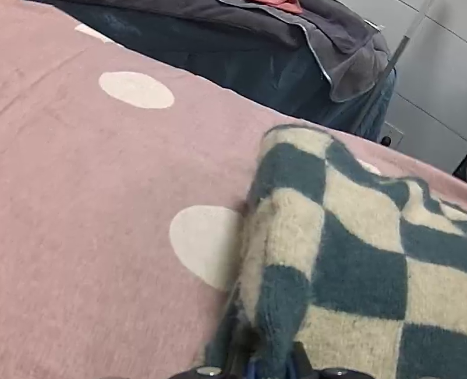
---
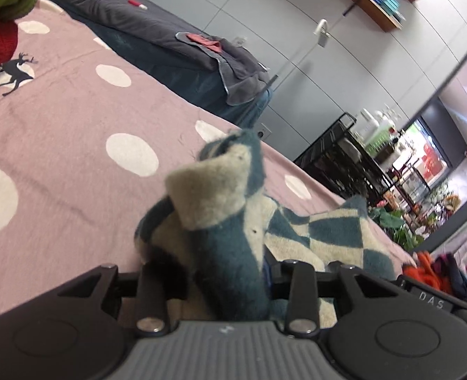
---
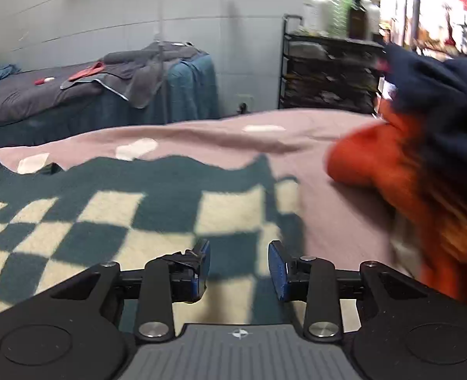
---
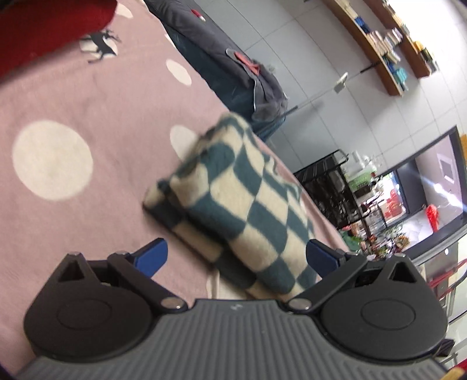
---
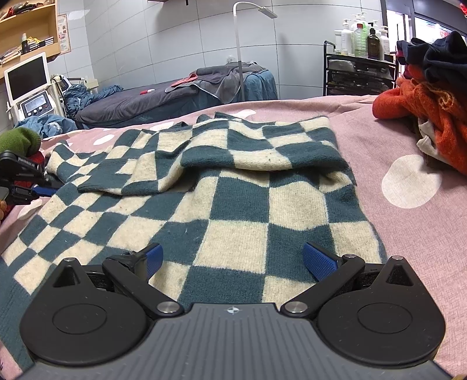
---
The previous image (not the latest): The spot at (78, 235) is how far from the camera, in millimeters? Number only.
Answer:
107
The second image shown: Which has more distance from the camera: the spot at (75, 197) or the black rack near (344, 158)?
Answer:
black rack near (344, 158)
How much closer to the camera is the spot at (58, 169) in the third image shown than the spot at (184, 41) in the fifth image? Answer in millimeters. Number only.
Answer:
1043
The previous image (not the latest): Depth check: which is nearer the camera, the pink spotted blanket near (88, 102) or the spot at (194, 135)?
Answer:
pink spotted blanket near (88, 102)
